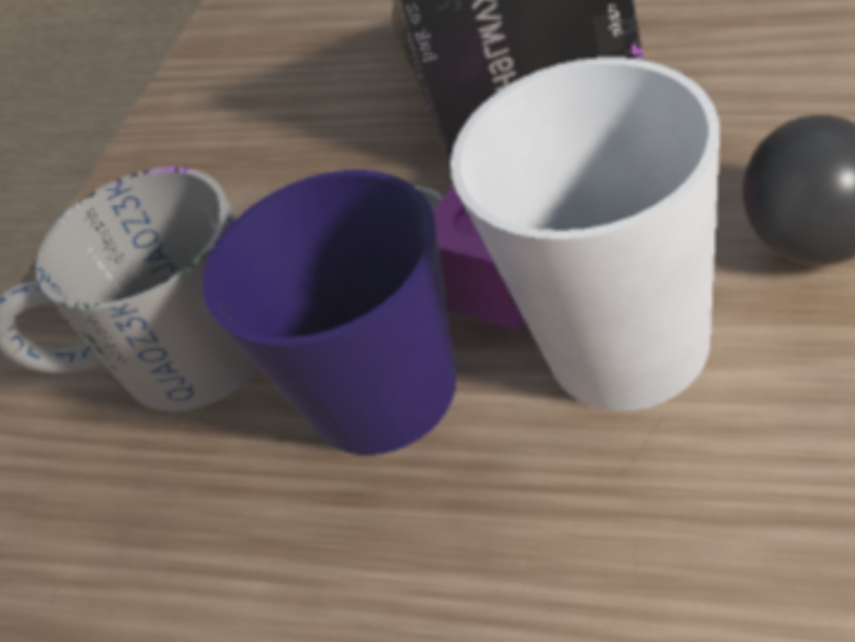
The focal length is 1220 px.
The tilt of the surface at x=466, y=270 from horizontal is 90°.
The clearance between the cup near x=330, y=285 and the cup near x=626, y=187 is 0.014 m.
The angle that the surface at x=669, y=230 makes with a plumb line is 7°.
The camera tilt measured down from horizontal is 46°.
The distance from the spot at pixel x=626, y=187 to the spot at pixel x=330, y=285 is 0.119 m.
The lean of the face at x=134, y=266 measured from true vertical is 5°.
